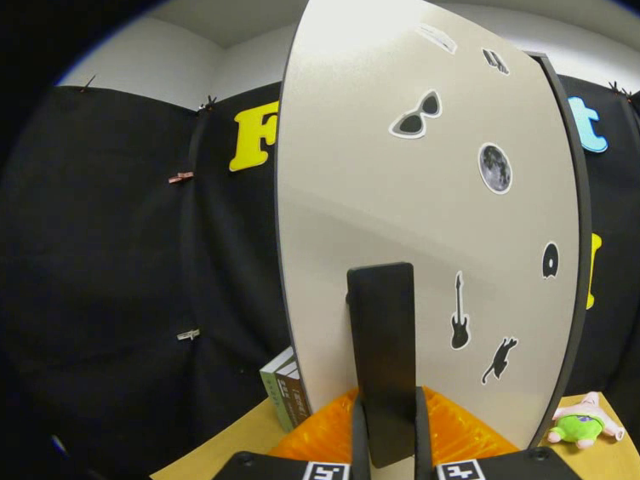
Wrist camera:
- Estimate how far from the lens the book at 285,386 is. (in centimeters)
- Approximately 56.9 cm
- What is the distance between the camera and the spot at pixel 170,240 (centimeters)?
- Approximately 104.5 cm
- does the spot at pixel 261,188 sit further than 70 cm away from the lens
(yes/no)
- Yes
